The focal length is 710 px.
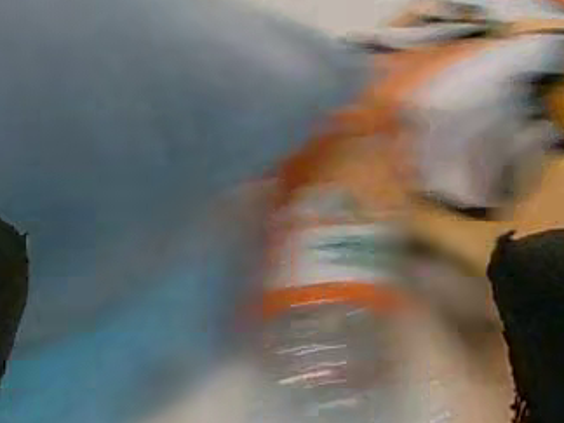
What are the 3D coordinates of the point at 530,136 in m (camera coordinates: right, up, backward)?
(0.088, 0.027, -0.263)

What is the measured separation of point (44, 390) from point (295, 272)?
0.10 m

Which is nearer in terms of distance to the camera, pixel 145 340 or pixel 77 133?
pixel 77 133

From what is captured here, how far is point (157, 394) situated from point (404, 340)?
0.298 feet

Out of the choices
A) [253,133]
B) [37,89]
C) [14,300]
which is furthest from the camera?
[253,133]

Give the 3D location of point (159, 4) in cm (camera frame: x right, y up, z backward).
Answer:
(-4.0, 6.7, -22.4)

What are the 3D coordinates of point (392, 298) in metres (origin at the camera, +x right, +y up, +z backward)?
(0.038, -0.030, -0.253)

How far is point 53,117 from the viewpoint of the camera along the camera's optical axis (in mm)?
195

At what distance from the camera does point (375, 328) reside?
0.25 meters

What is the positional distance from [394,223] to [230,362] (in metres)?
0.08

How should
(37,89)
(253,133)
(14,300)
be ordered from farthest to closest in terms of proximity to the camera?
(253,133)
(37,89)
(14,300)

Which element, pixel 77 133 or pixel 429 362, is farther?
pixel 429 362

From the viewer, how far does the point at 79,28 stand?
206 mm

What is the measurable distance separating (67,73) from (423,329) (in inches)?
5.93

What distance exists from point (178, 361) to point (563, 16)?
1.136ft

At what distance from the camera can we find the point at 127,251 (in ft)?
0.77

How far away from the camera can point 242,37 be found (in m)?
0.24

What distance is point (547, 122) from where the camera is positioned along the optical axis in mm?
263

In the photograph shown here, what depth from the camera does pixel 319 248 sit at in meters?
0.26

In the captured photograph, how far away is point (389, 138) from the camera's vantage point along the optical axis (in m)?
0.29

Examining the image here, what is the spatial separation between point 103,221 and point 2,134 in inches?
1.64

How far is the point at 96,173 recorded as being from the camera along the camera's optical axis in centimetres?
20.5
